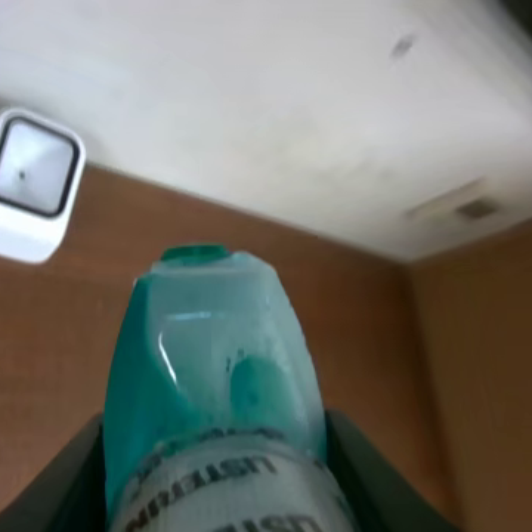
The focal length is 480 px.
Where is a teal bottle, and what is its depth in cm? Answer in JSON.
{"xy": [212, 364], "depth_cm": 8.2}
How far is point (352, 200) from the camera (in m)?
0.734
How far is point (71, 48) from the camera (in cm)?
41.9
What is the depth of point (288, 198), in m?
0.718
